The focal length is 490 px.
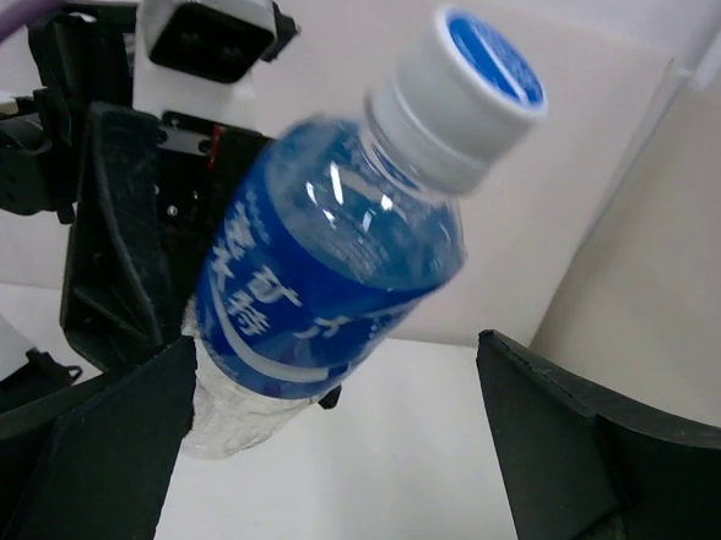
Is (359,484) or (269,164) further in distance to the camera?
(359,484)

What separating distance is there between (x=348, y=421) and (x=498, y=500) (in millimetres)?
228

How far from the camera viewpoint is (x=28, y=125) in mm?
280

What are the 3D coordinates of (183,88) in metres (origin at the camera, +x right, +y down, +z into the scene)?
(-0.077, -0.079, 0.211)

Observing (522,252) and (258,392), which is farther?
(522,252)

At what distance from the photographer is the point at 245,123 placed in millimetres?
231

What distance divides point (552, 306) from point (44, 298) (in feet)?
2.877

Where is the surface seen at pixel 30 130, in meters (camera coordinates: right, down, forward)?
(-0.192, -0.081, 0.278)

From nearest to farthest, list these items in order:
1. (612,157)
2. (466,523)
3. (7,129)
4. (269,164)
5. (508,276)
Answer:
(269,164), (7,129), (466,523), (612,157), (508,276)

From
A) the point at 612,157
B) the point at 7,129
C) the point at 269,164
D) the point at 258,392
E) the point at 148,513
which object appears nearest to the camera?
the point at 148,513

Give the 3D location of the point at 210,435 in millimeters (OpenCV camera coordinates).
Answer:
(-60, 66, 190)

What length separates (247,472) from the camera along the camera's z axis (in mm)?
593

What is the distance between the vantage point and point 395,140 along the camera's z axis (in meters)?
0.124

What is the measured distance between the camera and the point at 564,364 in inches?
35.38

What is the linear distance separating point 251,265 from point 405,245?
4.3 cm

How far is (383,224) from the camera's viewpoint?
0.127 m

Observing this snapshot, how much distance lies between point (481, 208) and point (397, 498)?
0.452m

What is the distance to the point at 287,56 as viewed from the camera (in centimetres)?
61.9

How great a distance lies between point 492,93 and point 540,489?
0.088 m

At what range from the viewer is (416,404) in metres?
0.754

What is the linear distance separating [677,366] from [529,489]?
0.694 m

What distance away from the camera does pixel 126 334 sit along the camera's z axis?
0.193 m

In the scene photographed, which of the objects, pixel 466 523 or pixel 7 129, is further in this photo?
pixel 466 523
